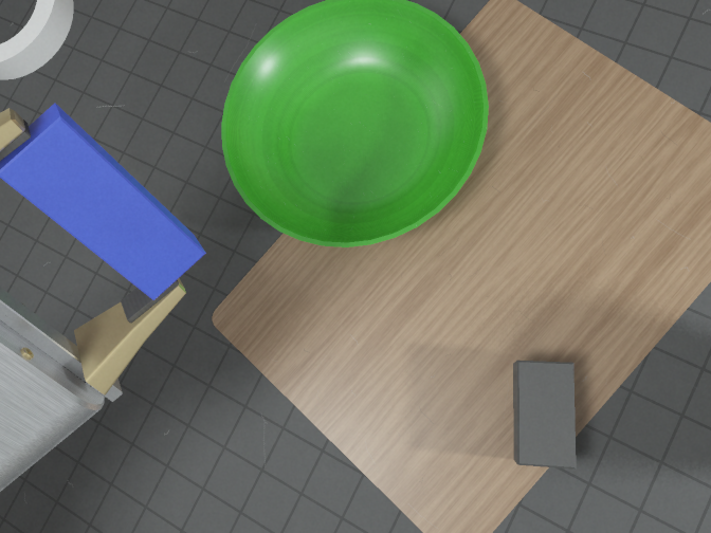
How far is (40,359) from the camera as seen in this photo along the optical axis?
0.750 feet

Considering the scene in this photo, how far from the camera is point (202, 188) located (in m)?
0.459

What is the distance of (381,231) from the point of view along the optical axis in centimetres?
39.9

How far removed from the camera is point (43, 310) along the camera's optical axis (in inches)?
18.16

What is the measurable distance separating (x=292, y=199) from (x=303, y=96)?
80mm

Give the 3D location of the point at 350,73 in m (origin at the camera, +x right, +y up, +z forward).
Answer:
(-0.004, 0.139, 0.451)

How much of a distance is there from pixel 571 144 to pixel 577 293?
9.9 centimetres

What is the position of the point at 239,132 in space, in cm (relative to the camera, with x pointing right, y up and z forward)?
(-8.0, 9.2, 43.1)

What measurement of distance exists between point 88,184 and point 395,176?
0.251 m

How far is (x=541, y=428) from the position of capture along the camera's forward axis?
1.154 ft

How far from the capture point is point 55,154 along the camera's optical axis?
7.95 inches

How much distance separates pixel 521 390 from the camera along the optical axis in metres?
0.358

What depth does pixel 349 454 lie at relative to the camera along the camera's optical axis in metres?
0.401

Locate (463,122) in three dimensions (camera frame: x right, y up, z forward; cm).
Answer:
(7.0, 9.4, 41.1)

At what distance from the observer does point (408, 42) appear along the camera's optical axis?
43.2 centimetres
